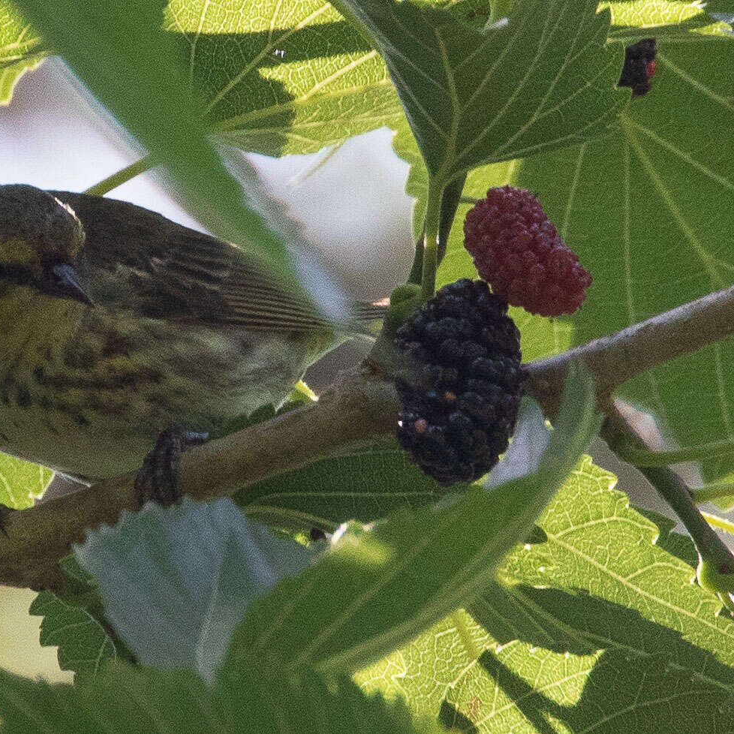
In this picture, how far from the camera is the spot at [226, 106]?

11.4 inches

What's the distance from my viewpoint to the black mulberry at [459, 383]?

9.6 inches

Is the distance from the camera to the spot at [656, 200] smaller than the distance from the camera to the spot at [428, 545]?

no

